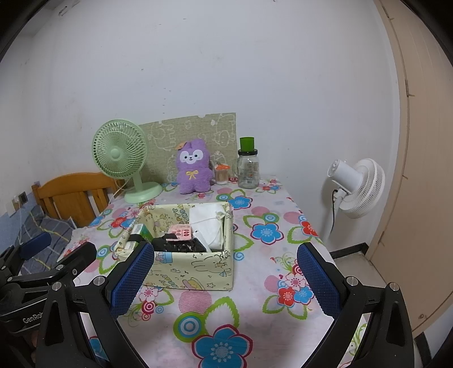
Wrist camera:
- Is the purple plush toy near (x=194, y=177) small enough across to fit a 5cm opening? Write 1 for yes and 0 for no.
- 0
- Report the depth value at the white floor fan near (x=361, y=183). Use centimetres.
- About 59.5cm.
